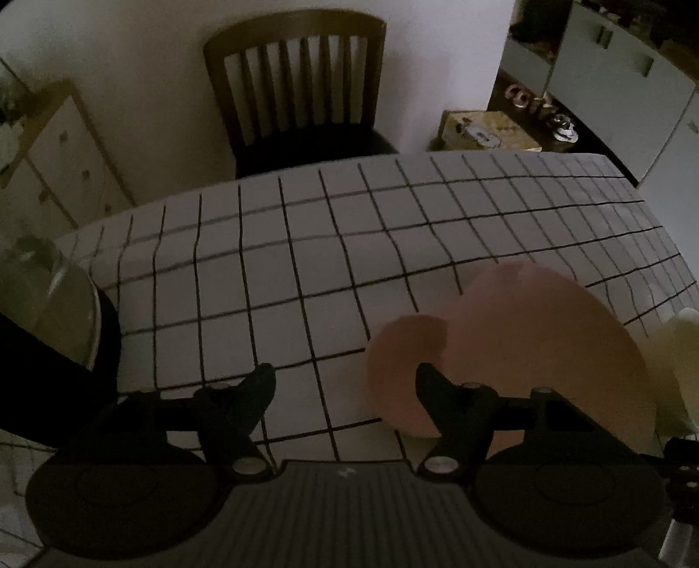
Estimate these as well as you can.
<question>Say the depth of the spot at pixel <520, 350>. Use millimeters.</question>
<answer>198 mm, roughly.</answer>
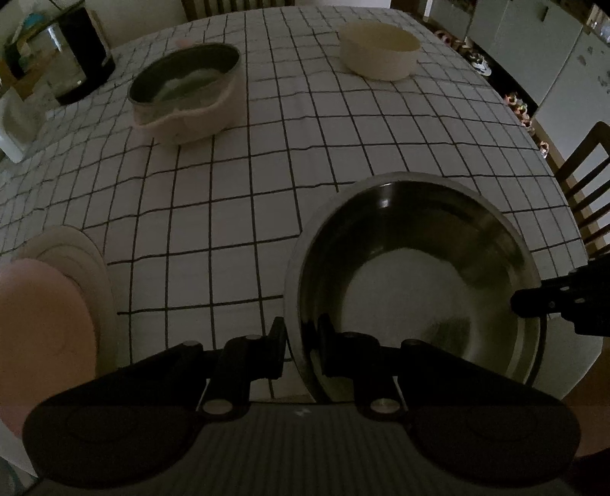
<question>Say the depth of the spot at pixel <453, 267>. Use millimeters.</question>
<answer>205 mm, roughly.</answer>
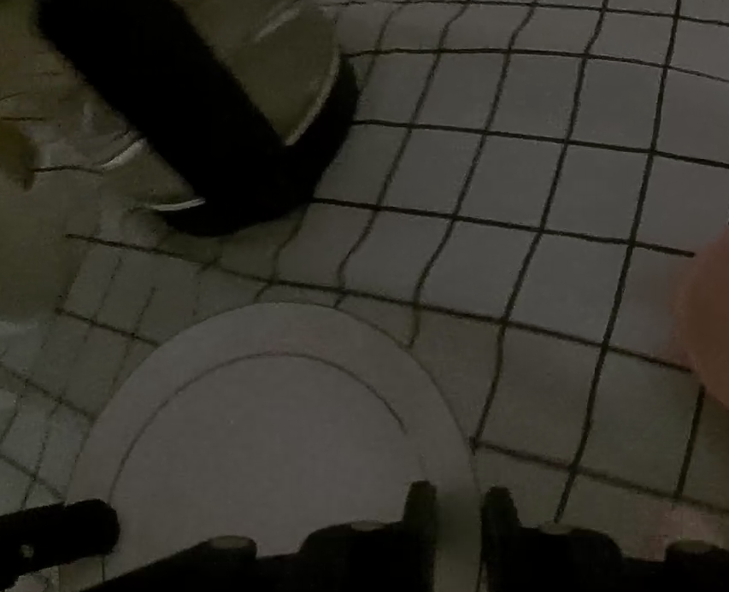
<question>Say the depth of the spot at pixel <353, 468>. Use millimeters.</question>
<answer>168 mm, roughly.</answer>
